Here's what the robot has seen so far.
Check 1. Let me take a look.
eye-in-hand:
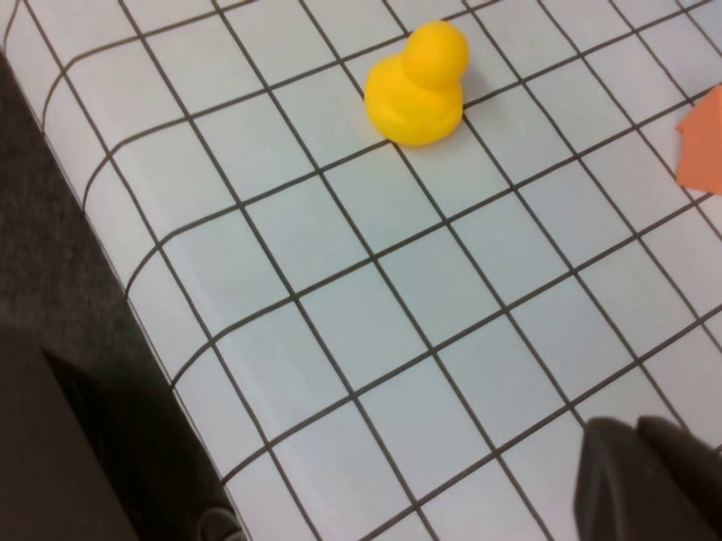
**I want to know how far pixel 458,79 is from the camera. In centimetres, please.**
30.7

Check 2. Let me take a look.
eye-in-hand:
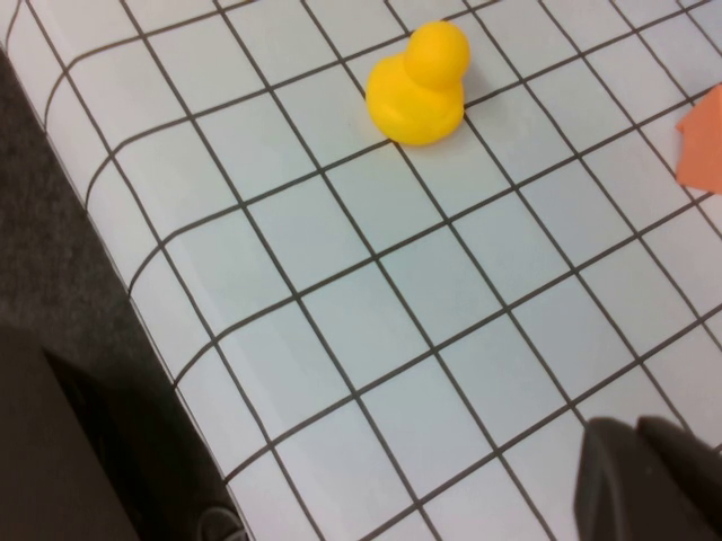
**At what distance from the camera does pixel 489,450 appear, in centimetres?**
27.0

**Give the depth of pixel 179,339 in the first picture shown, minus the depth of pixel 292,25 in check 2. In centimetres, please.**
-6.1

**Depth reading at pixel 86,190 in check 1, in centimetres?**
31.5

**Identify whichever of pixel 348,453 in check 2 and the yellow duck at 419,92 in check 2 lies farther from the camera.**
yellow duck at 419,92 in check 2

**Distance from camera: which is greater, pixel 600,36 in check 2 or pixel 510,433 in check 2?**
pixel 600,36 in check 2

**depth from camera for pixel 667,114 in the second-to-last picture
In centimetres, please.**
34.5

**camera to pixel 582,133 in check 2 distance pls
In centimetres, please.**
33.3

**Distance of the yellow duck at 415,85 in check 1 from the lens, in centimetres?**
30.6

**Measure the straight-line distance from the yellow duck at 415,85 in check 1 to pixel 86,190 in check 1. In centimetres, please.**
15.8

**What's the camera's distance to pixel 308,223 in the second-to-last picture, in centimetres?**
29.8

